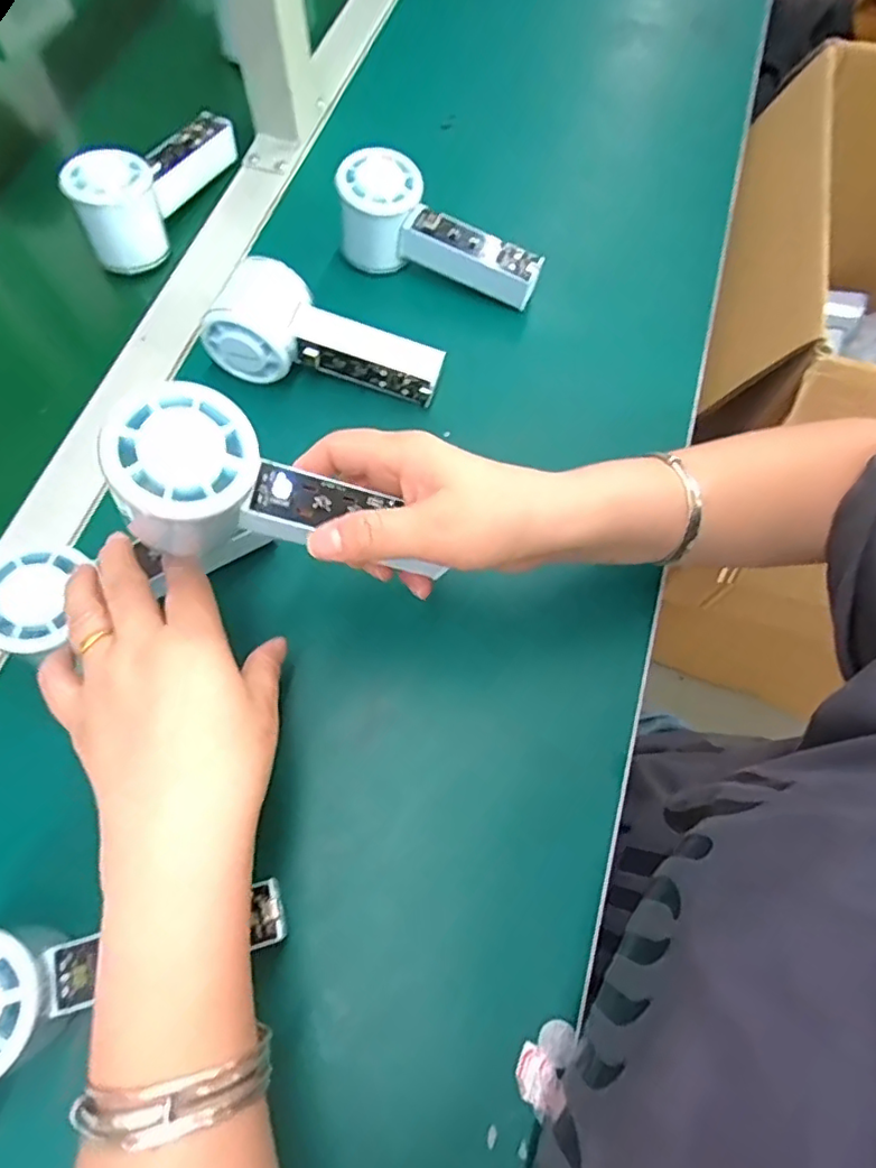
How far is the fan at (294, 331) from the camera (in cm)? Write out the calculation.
Edge pixels: (221, 292), (427, 406)
Actual size ≈ 15.4 cm
Size in the image = √((427 − 221)² + (406 − 292)²) = 235 px
Focal length ≈ 640 px
Distance = focal length × actual size / size in the image = 640 × 15.4 / 235 = 41.9 cm
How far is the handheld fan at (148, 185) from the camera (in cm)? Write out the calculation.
Edge pixels: (61, 192), (235, 134)
Actual size ≈ 13.5 cm
Size in the image = √((235 − 61)² + (192 − 134)²) = 183 px
Distance = focal length × actual size / size in the image = 640 × 13.5 / 183 = 47.2 cm
